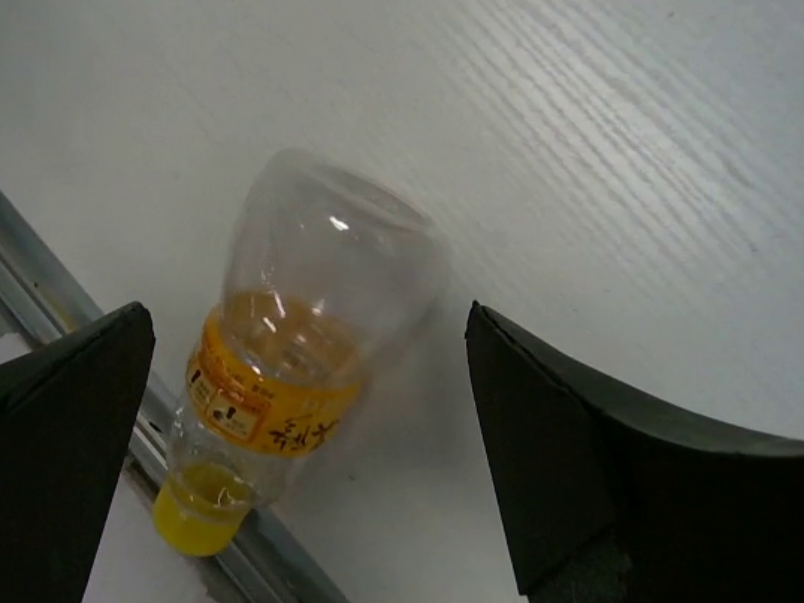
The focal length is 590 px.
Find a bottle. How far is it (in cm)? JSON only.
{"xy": [338, 267], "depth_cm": 22.3}
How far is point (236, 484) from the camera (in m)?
0.20
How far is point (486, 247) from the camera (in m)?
0.21
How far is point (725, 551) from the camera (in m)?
0.06
